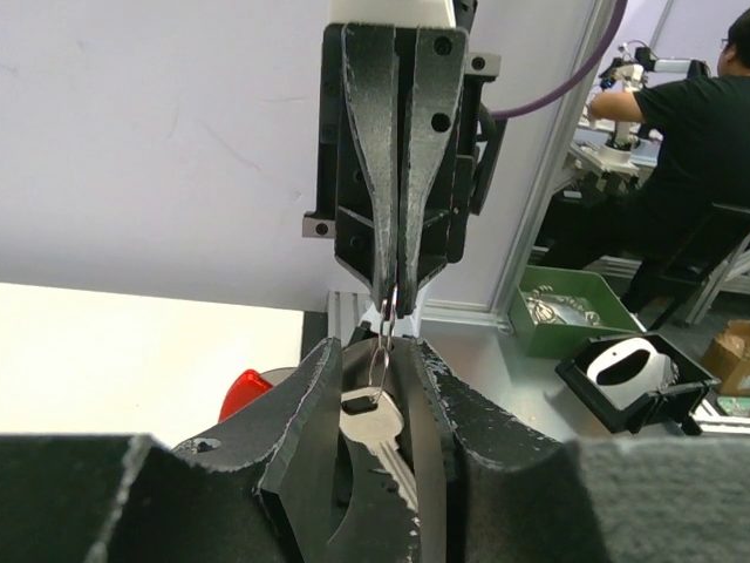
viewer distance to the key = 6.7 inches
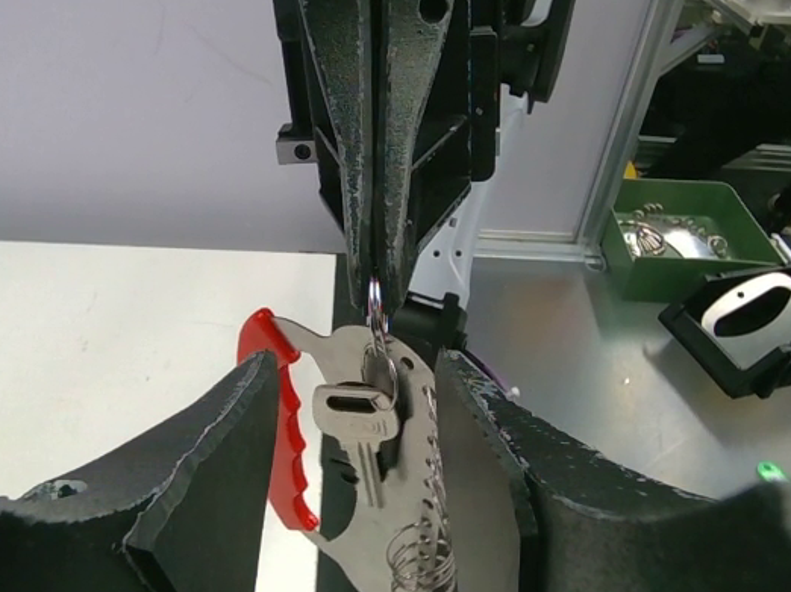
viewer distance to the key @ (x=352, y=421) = 7.0 inches
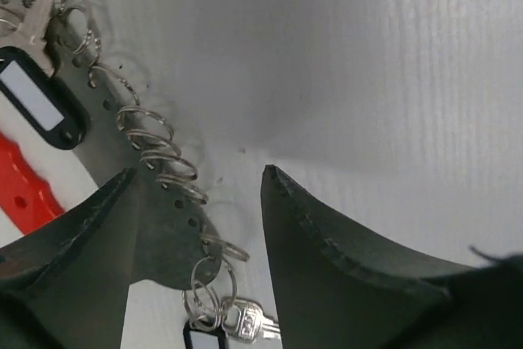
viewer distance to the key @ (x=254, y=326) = 7.7 inches
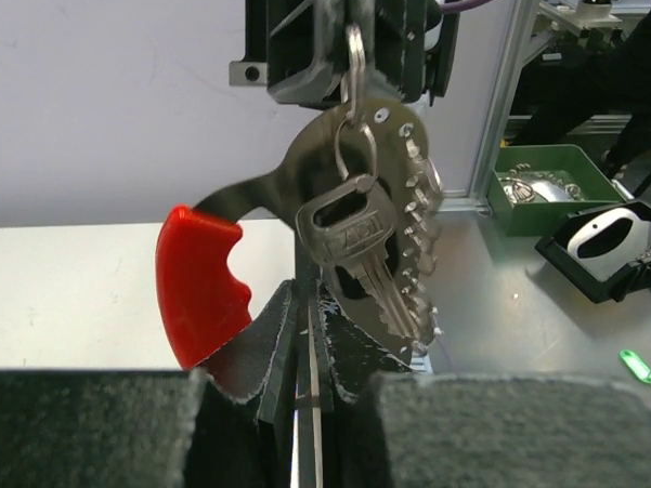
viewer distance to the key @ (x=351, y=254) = 6.5 inches
